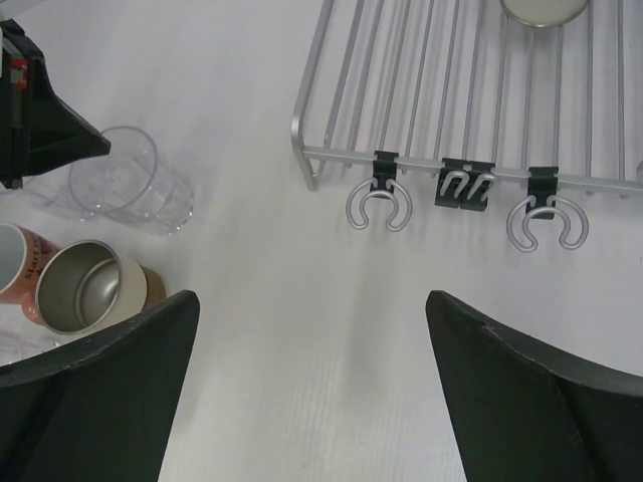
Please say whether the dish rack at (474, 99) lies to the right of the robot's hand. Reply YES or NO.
YES
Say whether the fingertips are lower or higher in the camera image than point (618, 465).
higher
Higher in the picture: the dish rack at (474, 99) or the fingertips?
the dish rack at (474, 99)
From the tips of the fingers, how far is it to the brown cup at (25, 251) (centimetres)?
about 30.2 cm
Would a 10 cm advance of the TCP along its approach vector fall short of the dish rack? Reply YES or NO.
YES
